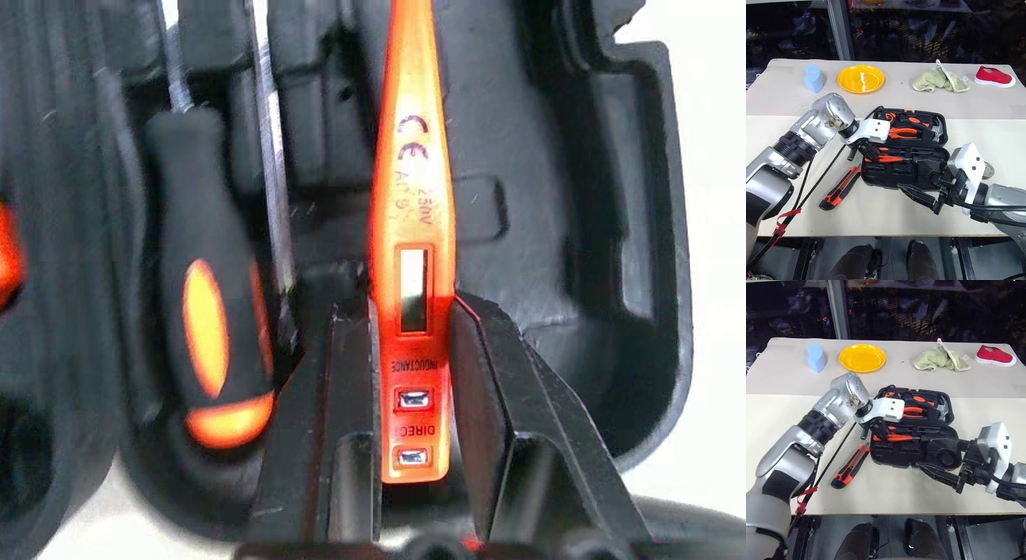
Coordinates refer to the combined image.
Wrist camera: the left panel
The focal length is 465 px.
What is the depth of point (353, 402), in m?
0.063
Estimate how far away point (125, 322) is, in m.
0.103
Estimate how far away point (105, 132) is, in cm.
10.5
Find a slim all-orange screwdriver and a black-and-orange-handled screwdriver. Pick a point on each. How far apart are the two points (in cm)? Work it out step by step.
Slim all-orange screwdriver: pixel (411, 234), depth ≈ 9.0 cm
Black-and-orange-handled screwdriver: pixel (217, 339), depth ≈ 10.5 cm
Gap across the image ≈ 4.8 cm
Depth gap = 10.5 - 9.0 = 1.5 cm
Straight-line distance = sqrt(gap across the image^2 + depth gap^2) = sqrt(4.8^2 + 1.5^2) = 5.0 cm
